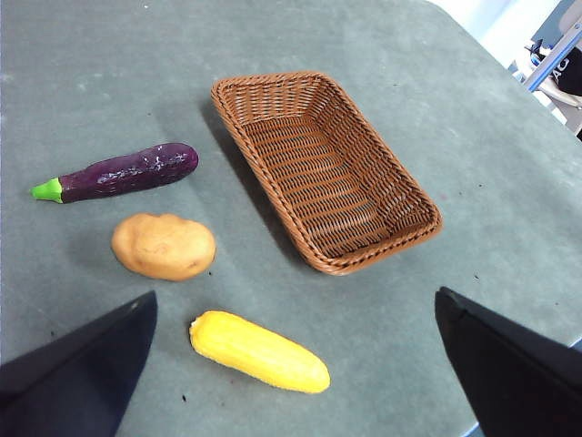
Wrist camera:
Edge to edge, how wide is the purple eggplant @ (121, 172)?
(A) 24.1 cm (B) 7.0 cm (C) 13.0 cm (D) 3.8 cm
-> D
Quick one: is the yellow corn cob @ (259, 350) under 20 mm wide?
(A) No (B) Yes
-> A
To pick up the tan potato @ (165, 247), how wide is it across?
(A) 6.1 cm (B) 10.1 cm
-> A
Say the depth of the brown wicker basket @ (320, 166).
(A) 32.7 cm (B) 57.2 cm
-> B
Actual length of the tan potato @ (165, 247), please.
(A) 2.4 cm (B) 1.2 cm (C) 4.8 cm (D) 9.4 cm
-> D
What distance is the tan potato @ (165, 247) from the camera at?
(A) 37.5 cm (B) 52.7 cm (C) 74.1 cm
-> A
